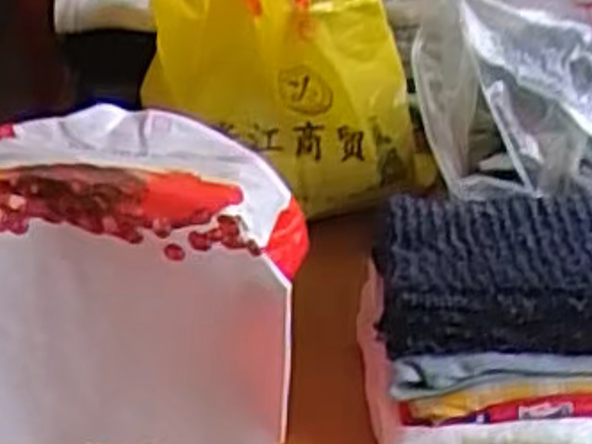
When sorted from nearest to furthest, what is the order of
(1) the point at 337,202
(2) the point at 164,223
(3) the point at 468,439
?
(2) the point at 164,223 → (3) the point at 468,439 → (1) the point at 337,202

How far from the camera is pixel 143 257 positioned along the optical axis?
2.957ft

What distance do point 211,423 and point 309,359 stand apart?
0.574ft

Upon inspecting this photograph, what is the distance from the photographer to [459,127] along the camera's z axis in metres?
1.211

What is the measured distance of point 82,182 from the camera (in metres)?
0.908

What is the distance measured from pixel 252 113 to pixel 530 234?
1.442 feet

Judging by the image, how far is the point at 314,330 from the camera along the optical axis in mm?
1109

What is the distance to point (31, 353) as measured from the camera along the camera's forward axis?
0.933m

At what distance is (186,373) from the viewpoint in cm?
92.8

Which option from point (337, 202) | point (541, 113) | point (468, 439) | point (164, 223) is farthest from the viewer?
point (337, 202)

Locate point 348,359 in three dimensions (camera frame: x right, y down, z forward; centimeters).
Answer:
(5.3, 13.8, 111.1)

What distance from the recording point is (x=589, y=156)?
1.116 m

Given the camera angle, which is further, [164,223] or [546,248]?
[546,248]

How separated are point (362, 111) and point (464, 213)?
0.260 m

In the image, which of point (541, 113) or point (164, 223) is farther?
point (541, 113)

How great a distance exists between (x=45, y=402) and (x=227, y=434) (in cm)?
15.4

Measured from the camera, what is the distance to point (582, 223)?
1.032m

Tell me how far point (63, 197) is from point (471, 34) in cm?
42.4

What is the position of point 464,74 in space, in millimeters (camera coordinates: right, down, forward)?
(178, -157, 1158)

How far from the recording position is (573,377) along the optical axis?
3.183 feet

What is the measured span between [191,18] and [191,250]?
476mm

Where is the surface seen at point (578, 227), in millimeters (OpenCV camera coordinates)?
(267, 5, 1028)

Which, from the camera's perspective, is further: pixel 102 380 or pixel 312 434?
pixel 312 434
